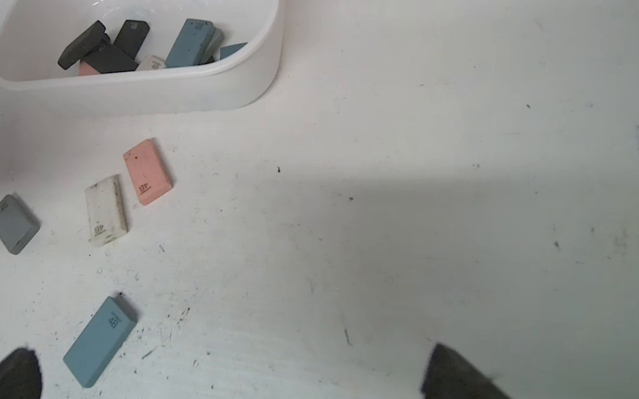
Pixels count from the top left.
Could you estimate how far the spot at pixel column 128, row 384 is from the camera, in cm? Number only. 24.0
How far does the spot at pixel column 430, row 175 lie from the point of view of this shot, in cm? Number only. 27.0
Compare the depth of the spot at pixel column 381, row 284 and the spot at pixel column 365, row 77; which is closer to the camera? spot at pixel column 381, row 284
Guess how far the spot at pixel column 534, row 253 is from the lens. Measure in cm. Number only. 25.0
distance from camera to the spot at pixel column 577, row 314, in cm? Number only. 23.9
Please report the distance between the lens and the spot at pixel column 134, row 223. Measure in cm. Number only. 27.5
